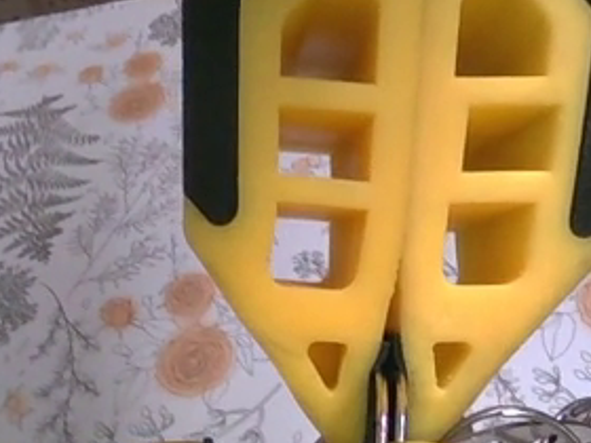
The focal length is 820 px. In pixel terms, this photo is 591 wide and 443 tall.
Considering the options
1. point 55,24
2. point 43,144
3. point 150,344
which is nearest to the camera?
point 150,344

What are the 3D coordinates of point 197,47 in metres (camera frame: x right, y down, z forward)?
(-0.011, -0.019, 0.090)

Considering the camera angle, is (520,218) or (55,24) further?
(55,24)

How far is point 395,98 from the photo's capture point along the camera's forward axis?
0.091 metres

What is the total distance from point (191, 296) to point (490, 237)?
13.24 inches

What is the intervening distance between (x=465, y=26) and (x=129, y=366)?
34.2cm

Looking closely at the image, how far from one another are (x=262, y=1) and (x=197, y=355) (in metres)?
0.334

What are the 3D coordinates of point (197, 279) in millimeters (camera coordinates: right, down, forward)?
(-52, 31, 440)

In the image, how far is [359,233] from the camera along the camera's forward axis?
0.097 metres

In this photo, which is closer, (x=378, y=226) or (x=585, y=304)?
(x=378, y=226)

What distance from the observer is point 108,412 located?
395 mm

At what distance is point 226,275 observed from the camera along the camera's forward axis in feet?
0.314

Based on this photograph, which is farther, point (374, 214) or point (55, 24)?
point (55, 24)

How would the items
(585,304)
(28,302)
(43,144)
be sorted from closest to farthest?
(585,304) < (28,302) < (43,144)

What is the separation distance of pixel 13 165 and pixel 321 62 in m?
0.469

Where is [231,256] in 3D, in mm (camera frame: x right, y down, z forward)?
(-7, 4, 95)

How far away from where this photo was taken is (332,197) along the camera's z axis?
9.5cm

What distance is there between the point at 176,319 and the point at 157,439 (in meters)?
0.066

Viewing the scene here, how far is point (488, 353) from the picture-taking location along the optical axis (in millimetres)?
102

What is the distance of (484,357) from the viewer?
4.04 inches

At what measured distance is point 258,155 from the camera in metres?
0.092

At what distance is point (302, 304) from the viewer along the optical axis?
9.8cm
